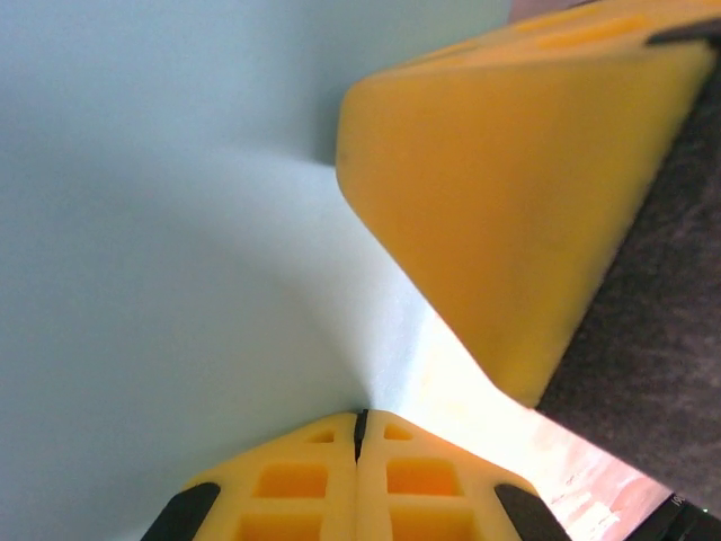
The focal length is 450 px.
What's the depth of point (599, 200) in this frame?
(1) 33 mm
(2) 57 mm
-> (1)
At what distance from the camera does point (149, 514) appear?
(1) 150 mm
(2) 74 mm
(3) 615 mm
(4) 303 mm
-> (2)
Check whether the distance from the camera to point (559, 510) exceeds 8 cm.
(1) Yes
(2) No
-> (1)
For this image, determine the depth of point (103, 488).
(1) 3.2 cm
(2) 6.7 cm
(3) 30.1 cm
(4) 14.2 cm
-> (2)
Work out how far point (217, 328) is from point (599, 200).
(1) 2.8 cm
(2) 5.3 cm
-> (2)
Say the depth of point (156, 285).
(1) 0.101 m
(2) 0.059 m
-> (2)
